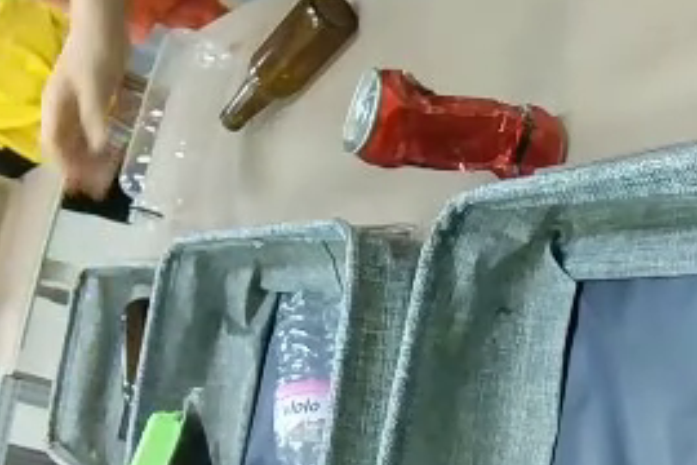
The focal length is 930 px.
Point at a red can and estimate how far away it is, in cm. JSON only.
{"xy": [401, 125], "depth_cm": 50.7}
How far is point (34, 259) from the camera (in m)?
2.311
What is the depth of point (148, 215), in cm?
115.8
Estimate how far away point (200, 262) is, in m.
0.753
